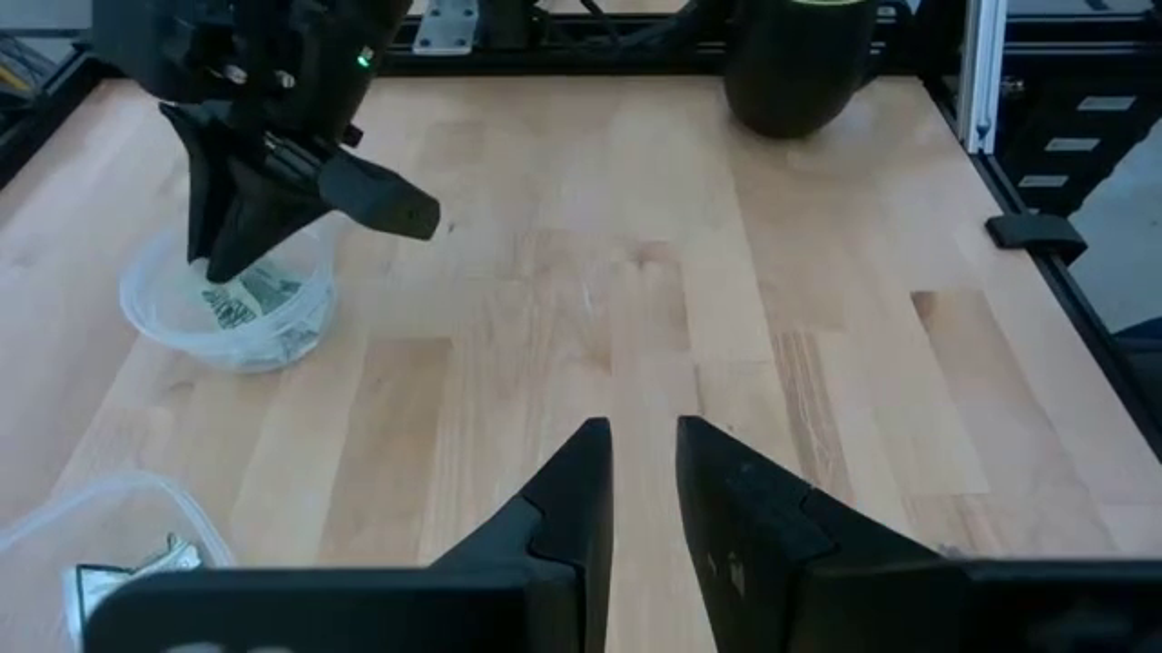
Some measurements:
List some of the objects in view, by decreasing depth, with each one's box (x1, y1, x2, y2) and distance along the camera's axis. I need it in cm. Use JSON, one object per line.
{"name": "black cup", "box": [724, 0, 879, 138], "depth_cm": 39.7}
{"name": "clear plastic container", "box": [120, 223, 336, 372], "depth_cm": 31.7}
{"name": "clear plastic container", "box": [0, 473, 234, 653], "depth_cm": 28.0}
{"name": "green white packet", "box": [64, 533, 203, 648], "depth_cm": 24.9}

